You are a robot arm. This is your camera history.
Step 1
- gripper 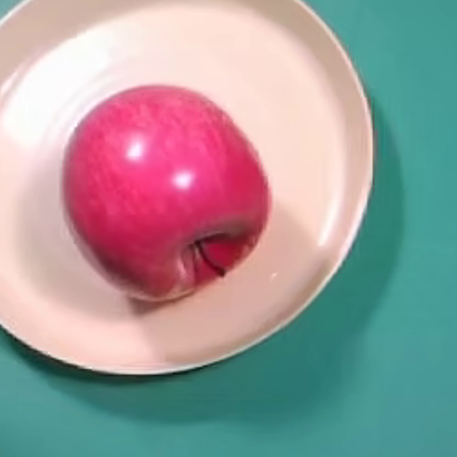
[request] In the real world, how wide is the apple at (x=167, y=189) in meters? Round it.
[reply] About 0.07 m
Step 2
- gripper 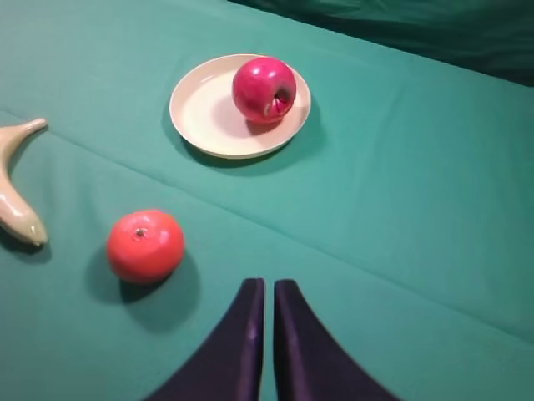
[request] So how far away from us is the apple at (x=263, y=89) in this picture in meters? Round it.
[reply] About 0.48 m
